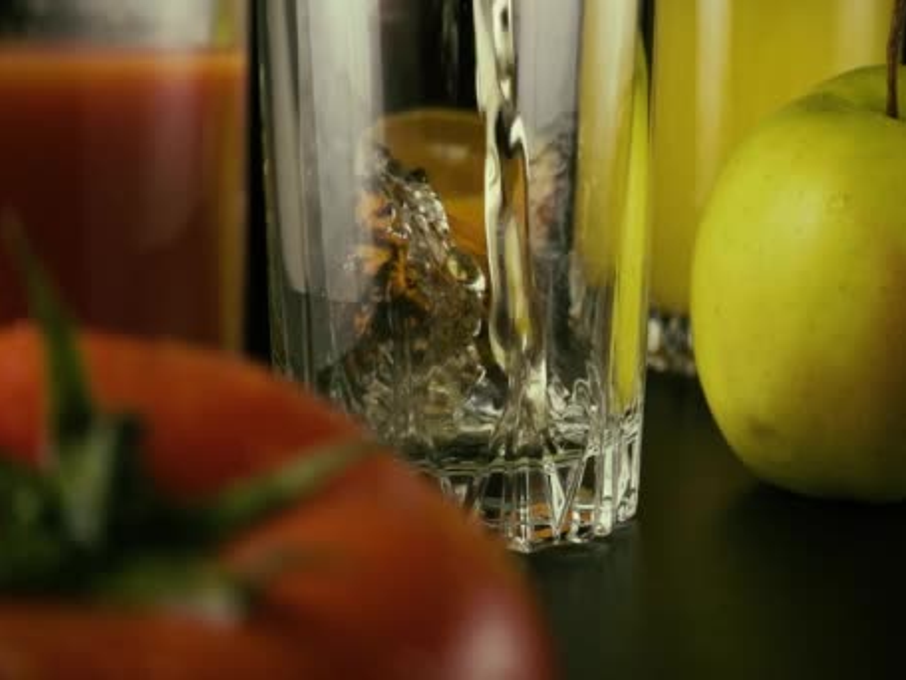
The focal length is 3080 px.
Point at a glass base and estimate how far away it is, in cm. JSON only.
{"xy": [549, 492], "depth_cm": 54.2}
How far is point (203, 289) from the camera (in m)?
0.470
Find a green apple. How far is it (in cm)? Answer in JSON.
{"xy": [895, 283], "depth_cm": 55.4}
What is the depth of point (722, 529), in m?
0.565
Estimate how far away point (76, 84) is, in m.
0.446
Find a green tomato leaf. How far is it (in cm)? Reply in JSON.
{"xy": [56, 348], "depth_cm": 34.7}
